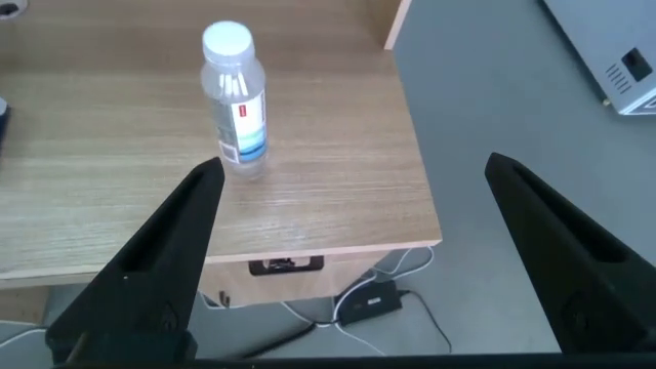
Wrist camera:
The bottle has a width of 1.9 inches.
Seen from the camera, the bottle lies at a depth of 11.1 inches.
